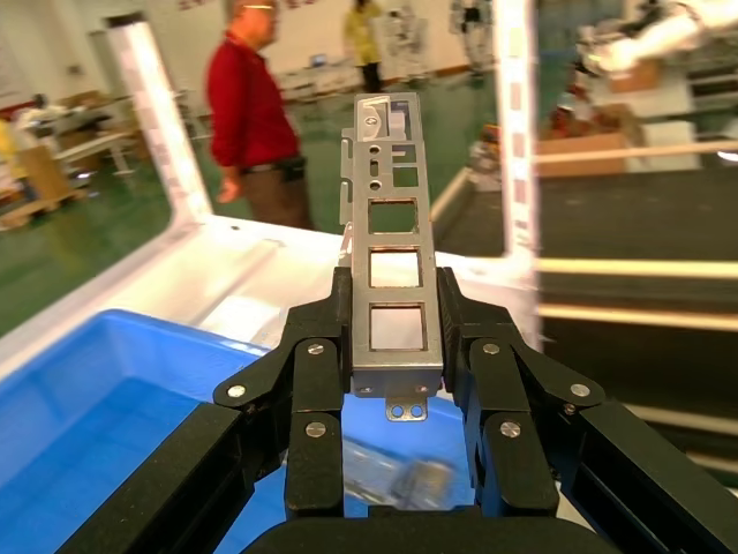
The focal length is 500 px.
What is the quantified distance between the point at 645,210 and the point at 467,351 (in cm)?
139.2

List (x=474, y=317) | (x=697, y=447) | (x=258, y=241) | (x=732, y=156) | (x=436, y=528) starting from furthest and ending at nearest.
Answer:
(x=732, y=156) → (x=697, y=447) → (x=258, y=241) → (x=474, y=317) → (x=436, y=528)

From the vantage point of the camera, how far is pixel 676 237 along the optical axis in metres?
1.160

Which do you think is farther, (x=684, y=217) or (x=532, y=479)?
(x=684, y=217)

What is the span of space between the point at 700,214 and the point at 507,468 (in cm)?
141.9

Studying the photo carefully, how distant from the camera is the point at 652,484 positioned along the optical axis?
0.277 feet

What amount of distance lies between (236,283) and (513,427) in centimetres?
65.4

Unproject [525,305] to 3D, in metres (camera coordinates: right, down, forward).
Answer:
(0.189, 0.034, 0.609)

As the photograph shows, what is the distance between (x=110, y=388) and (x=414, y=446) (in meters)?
0.318

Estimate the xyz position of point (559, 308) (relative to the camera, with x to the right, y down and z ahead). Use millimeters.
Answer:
(401, 67, 1057)

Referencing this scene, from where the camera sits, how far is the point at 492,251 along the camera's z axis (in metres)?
1.349

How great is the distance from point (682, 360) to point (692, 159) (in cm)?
66.9

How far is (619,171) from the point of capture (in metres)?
1.614

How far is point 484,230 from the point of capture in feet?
4.749

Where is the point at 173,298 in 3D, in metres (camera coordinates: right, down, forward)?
(-0.271, 0.030, 0.691)

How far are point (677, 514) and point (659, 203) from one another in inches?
57.85

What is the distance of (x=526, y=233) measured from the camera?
58.2 cm

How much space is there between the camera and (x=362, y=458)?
38.4 centimetres

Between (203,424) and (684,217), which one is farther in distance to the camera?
(684,217)

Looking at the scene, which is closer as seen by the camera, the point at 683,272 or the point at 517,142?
the point at 517,142

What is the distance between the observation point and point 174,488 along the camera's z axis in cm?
8.2

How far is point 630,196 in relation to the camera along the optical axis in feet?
4.621

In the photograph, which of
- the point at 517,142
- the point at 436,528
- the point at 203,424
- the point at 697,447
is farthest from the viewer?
the point at 697,447
